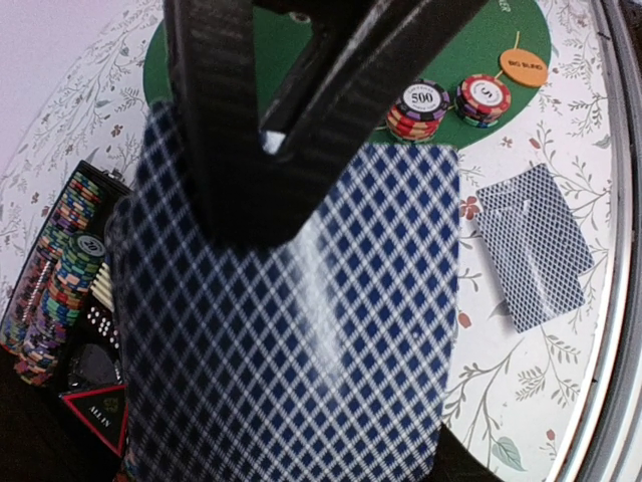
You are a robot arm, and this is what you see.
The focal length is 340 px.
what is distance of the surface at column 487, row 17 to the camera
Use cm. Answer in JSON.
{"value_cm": 27.8}

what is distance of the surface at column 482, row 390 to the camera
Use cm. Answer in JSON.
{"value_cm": 18.3}

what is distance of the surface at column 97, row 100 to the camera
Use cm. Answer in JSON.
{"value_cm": 34.6}

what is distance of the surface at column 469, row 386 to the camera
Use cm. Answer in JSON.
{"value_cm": 18.5}

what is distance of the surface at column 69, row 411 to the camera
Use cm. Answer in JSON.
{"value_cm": 19.3}

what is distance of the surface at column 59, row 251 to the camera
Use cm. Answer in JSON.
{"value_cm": 23.4}

